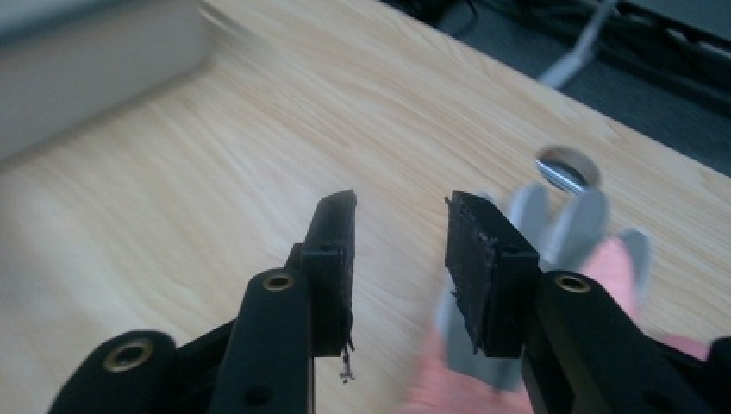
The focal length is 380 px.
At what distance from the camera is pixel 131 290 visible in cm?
22.1

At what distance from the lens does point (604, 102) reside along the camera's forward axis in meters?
1.318

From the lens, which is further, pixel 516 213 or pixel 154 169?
pixel 154 169

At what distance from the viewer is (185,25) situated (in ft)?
0.981

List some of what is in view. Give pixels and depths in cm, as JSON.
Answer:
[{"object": "tray wall", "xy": [87, 78], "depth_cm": 26.9}]

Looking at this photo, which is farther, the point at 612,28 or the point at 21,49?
the point at 612,28

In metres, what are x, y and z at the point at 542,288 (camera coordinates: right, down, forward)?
(0.032, 0.015, 0.068)

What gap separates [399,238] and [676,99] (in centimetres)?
161.7

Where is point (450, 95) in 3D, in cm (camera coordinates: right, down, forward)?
(7.8, -10.0, 33.9)

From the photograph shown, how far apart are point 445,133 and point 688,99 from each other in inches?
61.70

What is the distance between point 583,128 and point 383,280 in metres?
0.230

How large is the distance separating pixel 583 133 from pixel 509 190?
102mm

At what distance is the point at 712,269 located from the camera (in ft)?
0.822

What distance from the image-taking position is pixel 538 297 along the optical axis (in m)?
0.068

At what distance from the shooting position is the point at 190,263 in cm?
23.3

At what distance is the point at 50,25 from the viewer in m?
0.230

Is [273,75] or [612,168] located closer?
[612,168]

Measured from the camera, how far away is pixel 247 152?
28.7cm
